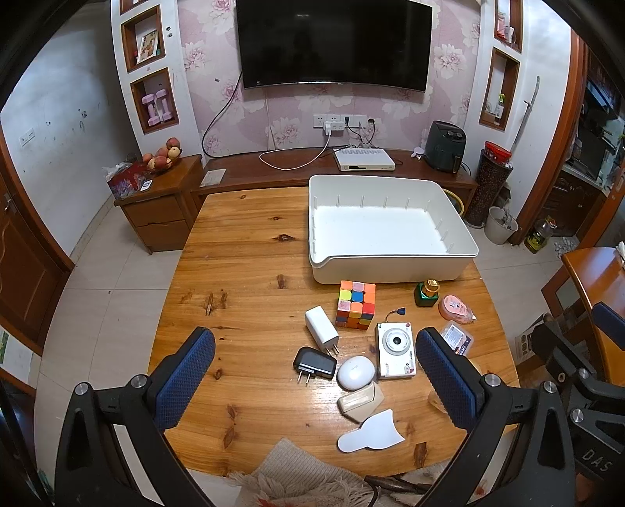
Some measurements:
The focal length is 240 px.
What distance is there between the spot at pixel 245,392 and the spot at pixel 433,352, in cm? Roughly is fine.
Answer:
29 centimeters
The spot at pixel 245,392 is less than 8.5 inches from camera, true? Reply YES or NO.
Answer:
NO
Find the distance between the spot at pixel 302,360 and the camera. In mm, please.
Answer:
298 millimeters
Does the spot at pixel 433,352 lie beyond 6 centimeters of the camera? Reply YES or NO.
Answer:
YES
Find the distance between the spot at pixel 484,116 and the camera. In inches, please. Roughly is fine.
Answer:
41 inches
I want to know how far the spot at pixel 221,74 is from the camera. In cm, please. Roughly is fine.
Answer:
94 centimeters
